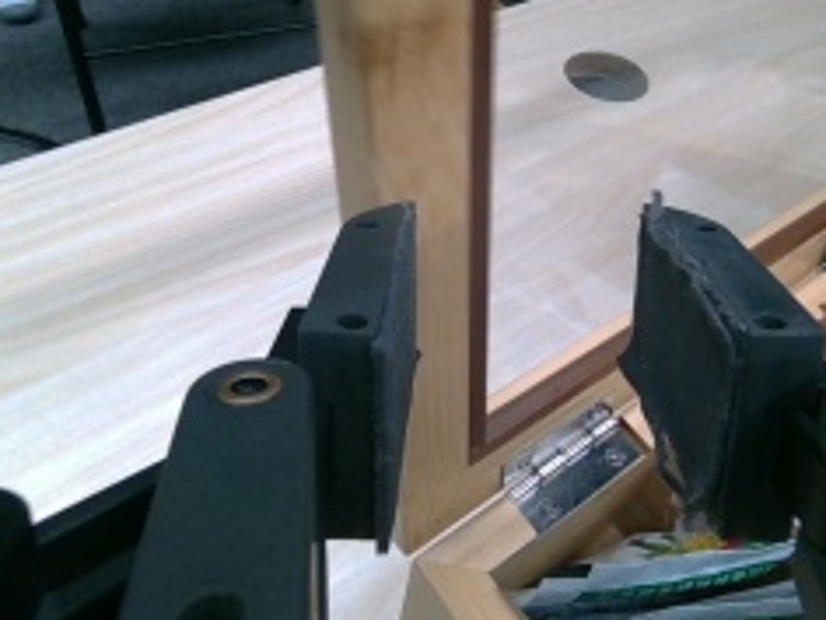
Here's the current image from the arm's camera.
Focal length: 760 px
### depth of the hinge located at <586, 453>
19.2 cm.

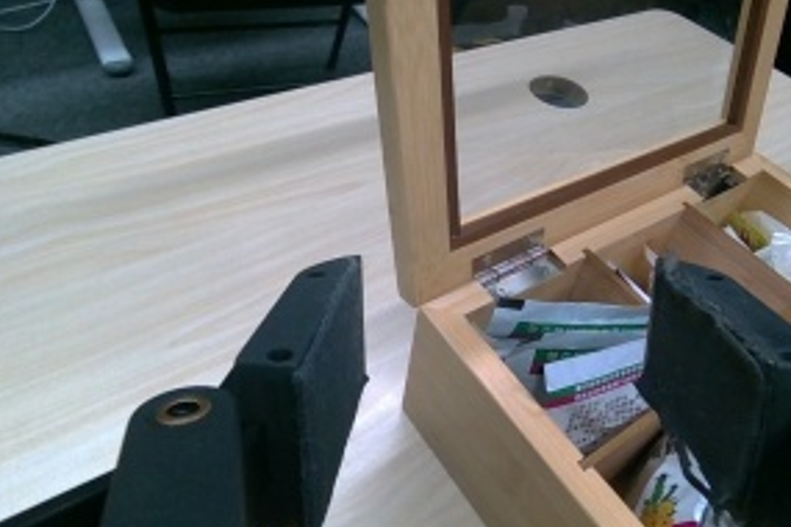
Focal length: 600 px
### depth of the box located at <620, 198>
27.4 cm.

